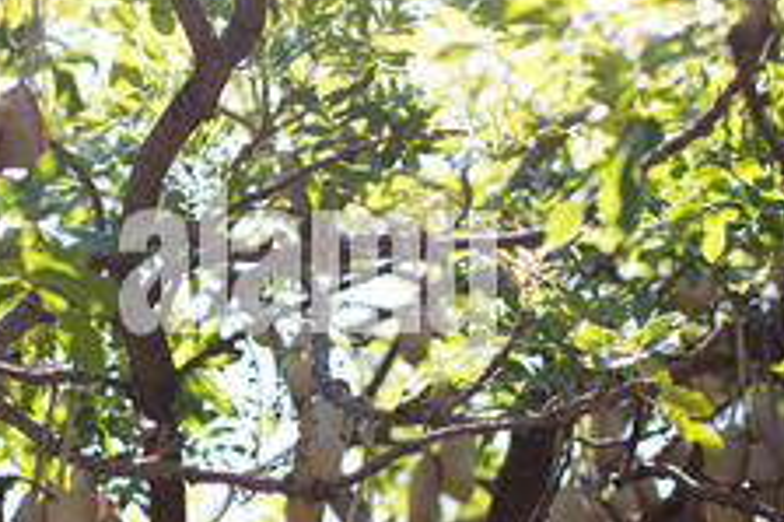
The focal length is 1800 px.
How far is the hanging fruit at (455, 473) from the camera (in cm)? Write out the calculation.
Edge pixels: (460, 434), (460, 503)
True size ≈ 9.7 cm
Apparent size = 503 - 434 = 69 px
Depth = focal length · true size / apparent size = 1800 · 9.7 / 69 = 253.0 cm
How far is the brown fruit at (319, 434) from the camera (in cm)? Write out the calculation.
Edge pixels: (324, 396), (311, 483)
True size ≈ 10.7 cm
Apparent size = √((324 - 311)² + (483 - 396)²) = 88 px
Depth = focal length · true size / apparent size = 1800 · 10.7 / 88 = 218.9 cm
